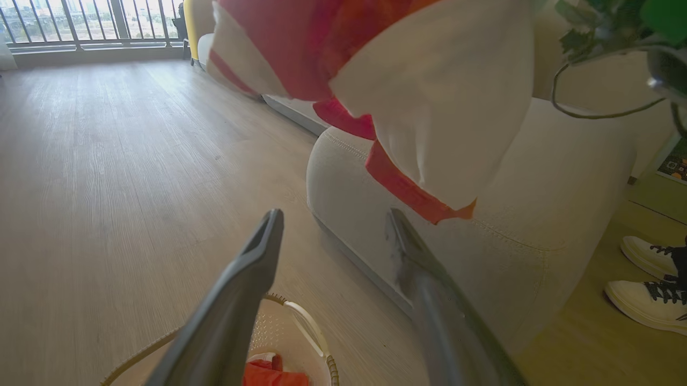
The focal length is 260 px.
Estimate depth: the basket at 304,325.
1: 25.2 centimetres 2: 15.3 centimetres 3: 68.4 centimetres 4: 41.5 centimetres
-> 4
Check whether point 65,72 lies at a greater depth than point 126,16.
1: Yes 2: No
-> 2
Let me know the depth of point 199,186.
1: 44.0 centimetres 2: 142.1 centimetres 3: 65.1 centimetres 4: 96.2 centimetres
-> 4
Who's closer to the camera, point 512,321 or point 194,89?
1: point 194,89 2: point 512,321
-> 2
